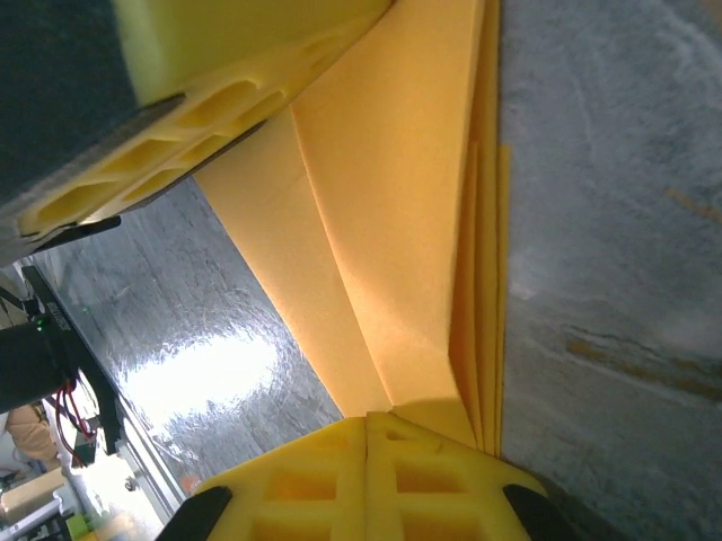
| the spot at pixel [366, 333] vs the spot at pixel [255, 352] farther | The spot at pixel [255, 352] |
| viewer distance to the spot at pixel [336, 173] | 3 inches |
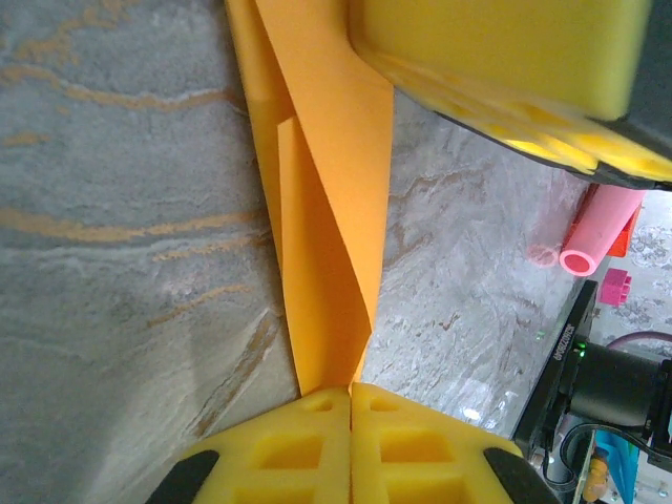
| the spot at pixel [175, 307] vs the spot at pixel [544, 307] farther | The spot at pixel [544, 307] |
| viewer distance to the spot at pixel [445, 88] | 3 inches |
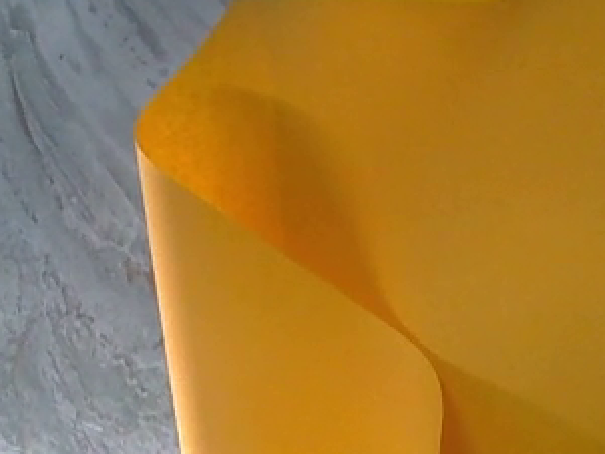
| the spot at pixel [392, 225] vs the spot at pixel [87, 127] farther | The spot at pixel [87, 127] |
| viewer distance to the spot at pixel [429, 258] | 4 inches |
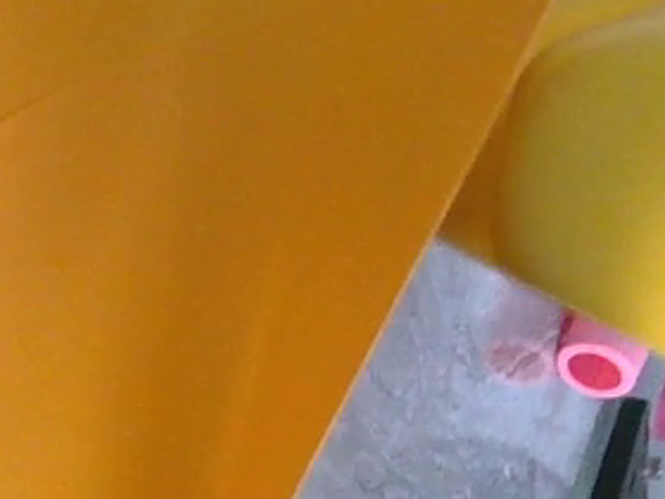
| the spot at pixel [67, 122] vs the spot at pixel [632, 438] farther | The spot at pixel [632, 438] |
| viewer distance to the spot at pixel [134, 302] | 3 inches |
